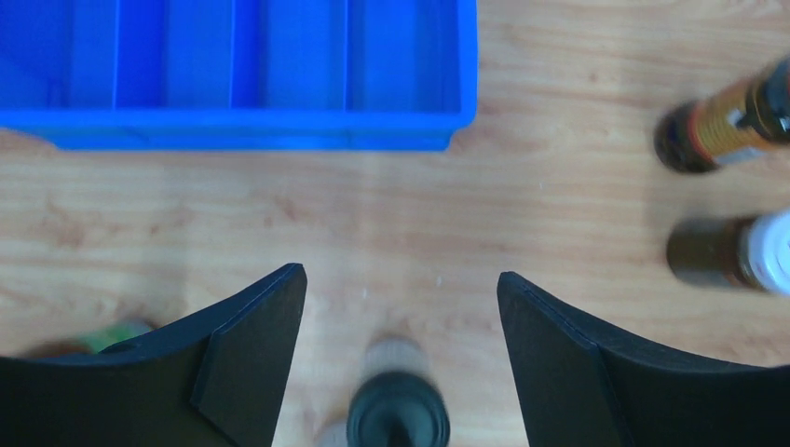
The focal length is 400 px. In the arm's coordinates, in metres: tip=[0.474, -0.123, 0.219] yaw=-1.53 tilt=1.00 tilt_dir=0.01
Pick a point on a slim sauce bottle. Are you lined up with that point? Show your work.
Slim sauce bottle: at (719, 130)
Where the gripper would land if lowered straight down: (390, 278)
Gap right in the image ≈ 0.244 m
Gap up in the image ≈ 0.116 m
Image right, in the arm's axes = (cos(yaw), sin(yaw)) = (cos(-1.53), sin(-1.53)) = (0.041, -0.999)
Image up, in the arm's axes = (-sin(yaw), cos(yaw)) = (0.999, 0.041)
Move = gap right × image right + gap up × image up = 0.244 × (0.041, -0.999) + 0.116 × (0.999, 0.041) = (0.126, -0.239) m
New position = tip + move = (0.474, -0.123) + (0.126, -0.239) = (0.600, -0.362) m
Length of the move = √(0.126² + (-0.239)²) = 0.270 m
Lined up (within 0.02 m)? 0.270 ≥ 0.02, so no
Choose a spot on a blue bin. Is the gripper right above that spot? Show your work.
Blue bin: at (132, 74)
Where the gripper would land if lowered straight down: (390, 278)
Gap right in the image ≈ -0.202 m
Gap up in the image ≈ 0.150 m
Image right, in the arm's axes = (cos(yaw), sin(yaw)) = (cos(-1.53), sin(-1.53)) = (0.041, -0.999)
Image up, in the arm's axes = (-sin(yaw), cos(yaw)) = (0.999, 0.041)
Move = gap right × image right + gap up × image up = -0.202 × (0.041, -0.999) + 0.150 × (0.999, 0.041) = (0.142, 0.208) m
New position = tip + move = (0.474, -0.123) + (0.142, 0.208) = (0.616, 0.085) m
Length of the move = √(0.142² + 0.208²) = 0.252 m
Lined up (within 0.02 m)? 0.252 ≥ 0.02, so no
